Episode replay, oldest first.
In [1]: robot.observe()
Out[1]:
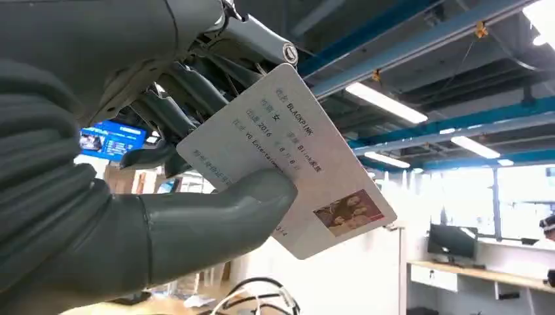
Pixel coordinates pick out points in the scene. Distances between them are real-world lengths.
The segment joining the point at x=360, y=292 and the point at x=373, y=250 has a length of 6.5 centimetres.
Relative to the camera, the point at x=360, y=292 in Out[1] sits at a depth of 41.8 centimetres.
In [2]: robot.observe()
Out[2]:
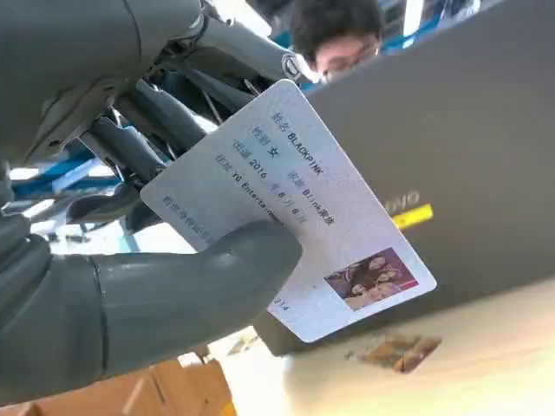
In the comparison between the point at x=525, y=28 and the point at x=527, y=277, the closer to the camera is the point at x=525, y=28.
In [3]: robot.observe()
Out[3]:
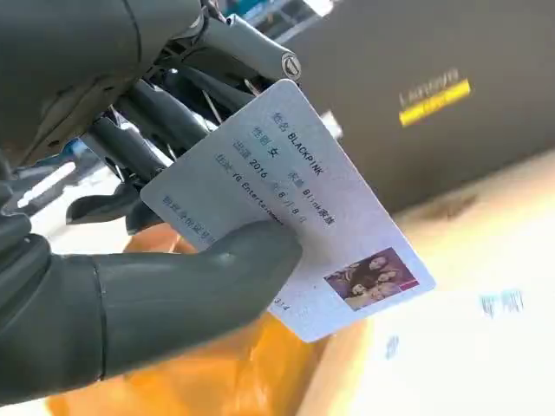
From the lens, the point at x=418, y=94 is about 38.5 centimetres away.
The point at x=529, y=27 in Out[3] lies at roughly 34.2 centimetres from the camera.
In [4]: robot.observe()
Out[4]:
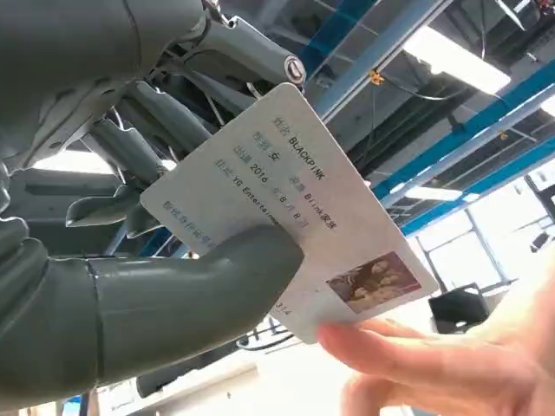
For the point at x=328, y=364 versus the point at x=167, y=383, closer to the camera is the point at x=328, y=364.
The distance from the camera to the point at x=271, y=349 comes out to 42.5 centimetres.
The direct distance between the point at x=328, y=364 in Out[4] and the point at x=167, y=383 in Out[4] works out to 34.5 centimetres.
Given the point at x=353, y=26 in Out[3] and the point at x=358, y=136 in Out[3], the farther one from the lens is the point at x=358, y=136 in Out[3].
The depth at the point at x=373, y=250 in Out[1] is 42.7 centimetres.
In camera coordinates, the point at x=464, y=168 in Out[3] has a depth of 42.3 centimetres.
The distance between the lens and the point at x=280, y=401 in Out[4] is 40.1 centimetres.
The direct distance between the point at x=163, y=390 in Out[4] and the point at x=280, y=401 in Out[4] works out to 34.1 centimetres.
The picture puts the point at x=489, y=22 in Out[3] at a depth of 34.3 centimetres.
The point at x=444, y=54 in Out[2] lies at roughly 27.0 centimetres from the camera.
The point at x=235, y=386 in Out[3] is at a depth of 19.8 centimetres.
